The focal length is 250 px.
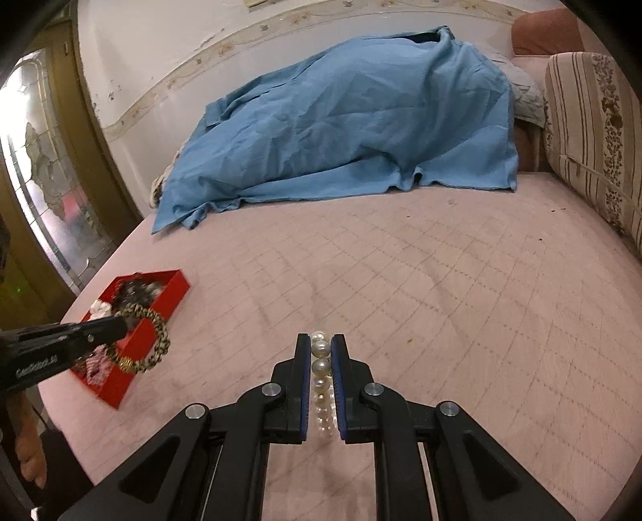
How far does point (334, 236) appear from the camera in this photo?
0.365 m

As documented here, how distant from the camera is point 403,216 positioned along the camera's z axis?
360 mm

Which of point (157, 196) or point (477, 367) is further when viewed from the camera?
point (157, 196)

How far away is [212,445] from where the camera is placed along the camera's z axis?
0.057 m

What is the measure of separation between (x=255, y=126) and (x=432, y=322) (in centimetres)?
59.6

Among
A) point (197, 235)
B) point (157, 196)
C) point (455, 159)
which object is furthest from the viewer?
point (157, 196)

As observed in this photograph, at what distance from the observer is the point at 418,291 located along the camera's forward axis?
244 millimetres

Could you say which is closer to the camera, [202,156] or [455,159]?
[455,159]

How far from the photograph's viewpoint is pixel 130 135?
0.855 m

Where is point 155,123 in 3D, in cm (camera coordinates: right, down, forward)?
(-76.2, -71.9, 80.8)

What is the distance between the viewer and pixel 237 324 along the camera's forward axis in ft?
0.906

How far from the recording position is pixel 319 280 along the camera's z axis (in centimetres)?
29.9

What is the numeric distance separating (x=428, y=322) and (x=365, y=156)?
39.5 cm

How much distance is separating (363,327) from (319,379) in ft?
0.404

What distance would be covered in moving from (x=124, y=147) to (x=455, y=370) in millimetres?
1578

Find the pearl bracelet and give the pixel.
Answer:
[321,361]

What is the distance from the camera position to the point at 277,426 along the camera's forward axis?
0.062m

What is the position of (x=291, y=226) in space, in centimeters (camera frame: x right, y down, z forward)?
(-4.4, -8.6, 42.4)
